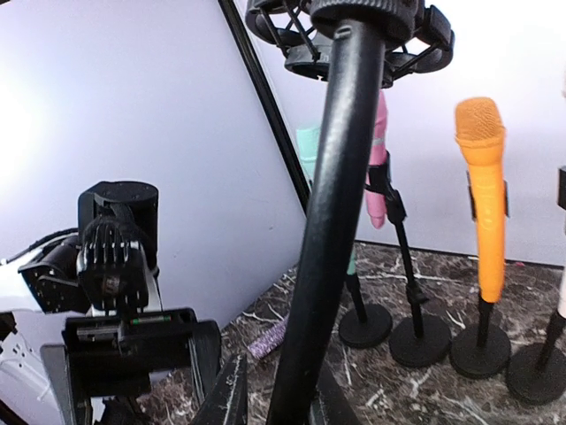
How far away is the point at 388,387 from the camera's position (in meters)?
0.414

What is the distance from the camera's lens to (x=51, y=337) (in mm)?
503

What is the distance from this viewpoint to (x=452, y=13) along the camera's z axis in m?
0.387

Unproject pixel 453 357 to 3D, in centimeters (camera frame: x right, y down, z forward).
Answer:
(28.7, 23.2, 39.2)

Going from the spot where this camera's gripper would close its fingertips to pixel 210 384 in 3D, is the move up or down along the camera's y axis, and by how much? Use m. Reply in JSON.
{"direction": "down", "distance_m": 0.052}

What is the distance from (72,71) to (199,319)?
0.659m

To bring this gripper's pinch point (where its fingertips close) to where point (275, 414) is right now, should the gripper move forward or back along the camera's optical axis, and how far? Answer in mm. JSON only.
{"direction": "back", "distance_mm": 28}

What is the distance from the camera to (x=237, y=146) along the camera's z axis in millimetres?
780

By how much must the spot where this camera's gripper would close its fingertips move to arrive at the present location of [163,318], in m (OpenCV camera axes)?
(-0.079, 0.022, 0.102)

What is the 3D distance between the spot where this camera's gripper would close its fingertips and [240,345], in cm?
60.0

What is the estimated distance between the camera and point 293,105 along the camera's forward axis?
2.586 ft

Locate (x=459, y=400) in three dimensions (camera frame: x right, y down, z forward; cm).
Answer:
(27.5, 27.9, 33.4)

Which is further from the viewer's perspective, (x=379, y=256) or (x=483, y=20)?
(x=379, y=256)

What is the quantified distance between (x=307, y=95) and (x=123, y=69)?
452mm

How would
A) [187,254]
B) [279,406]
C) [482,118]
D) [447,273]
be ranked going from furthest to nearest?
[187,254]
[447,273]
[482,118]
[279,406]

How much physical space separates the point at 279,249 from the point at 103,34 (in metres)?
0.738

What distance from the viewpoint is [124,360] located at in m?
0.181

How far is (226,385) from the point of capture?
0.236ft

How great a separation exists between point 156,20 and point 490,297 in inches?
33.37

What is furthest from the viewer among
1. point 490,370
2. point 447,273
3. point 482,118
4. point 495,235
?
point 447,273

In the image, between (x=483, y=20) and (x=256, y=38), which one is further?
(x=256, y=38)

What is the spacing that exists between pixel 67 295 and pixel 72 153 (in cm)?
41.7

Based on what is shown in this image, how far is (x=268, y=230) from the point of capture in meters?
0.856

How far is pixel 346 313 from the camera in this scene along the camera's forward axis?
58.8 cm

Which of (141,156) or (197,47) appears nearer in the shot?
(141,156)

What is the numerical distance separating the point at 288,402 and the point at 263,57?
2.752 feet

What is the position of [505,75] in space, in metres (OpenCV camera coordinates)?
(0.398, -0.237, 0.381)
